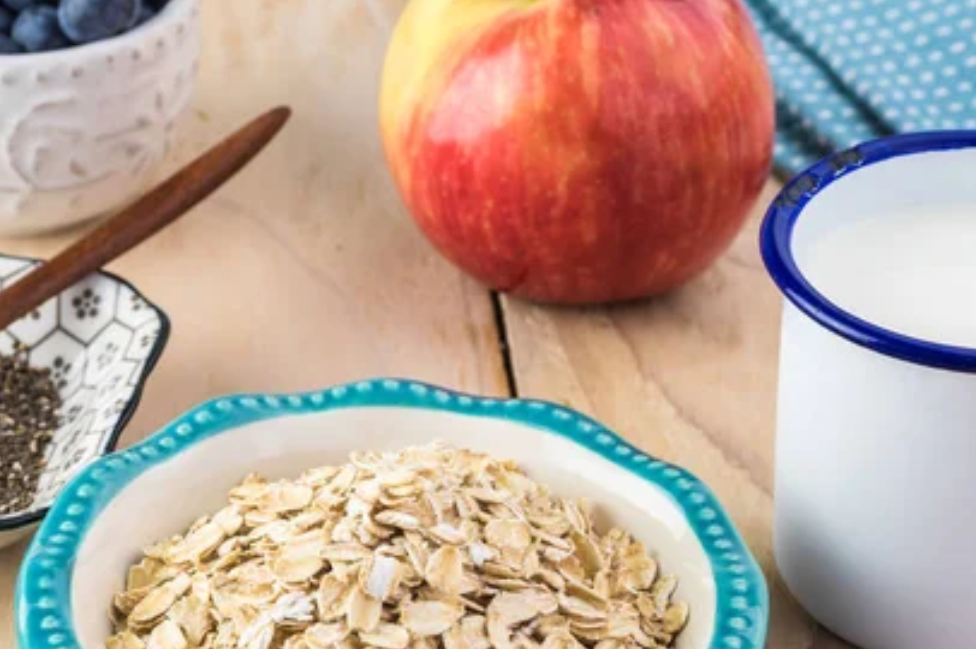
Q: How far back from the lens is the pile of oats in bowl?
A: 52.0 centimetres
